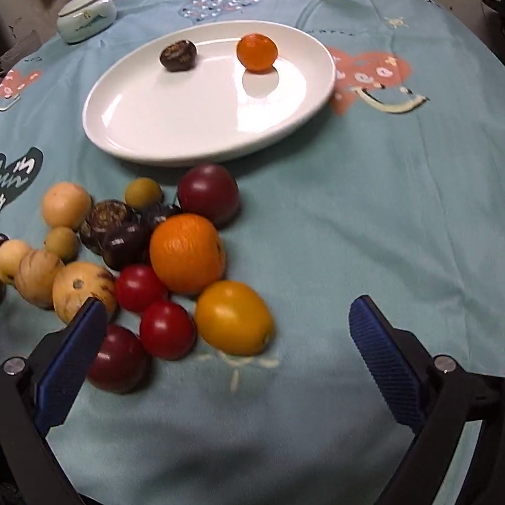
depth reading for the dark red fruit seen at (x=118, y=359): 14.0cm.
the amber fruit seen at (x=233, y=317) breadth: 4.3cm.
